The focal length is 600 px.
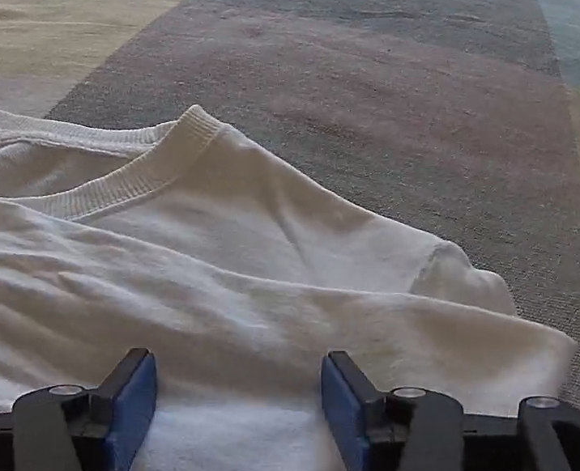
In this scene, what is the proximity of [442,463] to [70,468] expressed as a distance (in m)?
0.05

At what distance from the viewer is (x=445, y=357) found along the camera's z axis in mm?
167

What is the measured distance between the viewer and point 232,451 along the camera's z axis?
0.476 ft

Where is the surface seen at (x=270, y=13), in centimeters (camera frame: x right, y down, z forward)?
(-1.1, -13.9, 36.0)

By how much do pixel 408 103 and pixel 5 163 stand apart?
190 millimetres

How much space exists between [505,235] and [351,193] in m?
0.06

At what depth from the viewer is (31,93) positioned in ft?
0.88

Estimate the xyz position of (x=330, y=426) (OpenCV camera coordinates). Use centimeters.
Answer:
(1.0, 4.7, 14.4)

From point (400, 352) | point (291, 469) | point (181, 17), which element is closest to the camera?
point (291, 469)

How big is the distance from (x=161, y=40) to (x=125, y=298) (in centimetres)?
19.0

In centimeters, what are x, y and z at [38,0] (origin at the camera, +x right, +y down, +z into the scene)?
(-16.8, -16.0, 36.2)

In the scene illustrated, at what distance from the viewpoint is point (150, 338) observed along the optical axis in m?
0.17

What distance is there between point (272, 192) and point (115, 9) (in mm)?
205

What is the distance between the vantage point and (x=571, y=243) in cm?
22.9

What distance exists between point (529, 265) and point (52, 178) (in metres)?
0.19

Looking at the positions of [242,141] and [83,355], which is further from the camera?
[242,141]

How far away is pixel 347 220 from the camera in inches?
8.56

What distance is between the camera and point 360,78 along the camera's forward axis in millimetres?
305

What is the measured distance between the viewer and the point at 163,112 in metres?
0.26

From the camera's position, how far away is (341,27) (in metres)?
0.35

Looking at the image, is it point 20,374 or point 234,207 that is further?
point 234,207

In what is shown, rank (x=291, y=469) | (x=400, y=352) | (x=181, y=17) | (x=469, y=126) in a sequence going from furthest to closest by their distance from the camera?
(x=181, y=17) → (x=469, y=126) → (x=400, y=352) → (x=291, y=469)

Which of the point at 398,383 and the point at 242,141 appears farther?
the point at 242,141
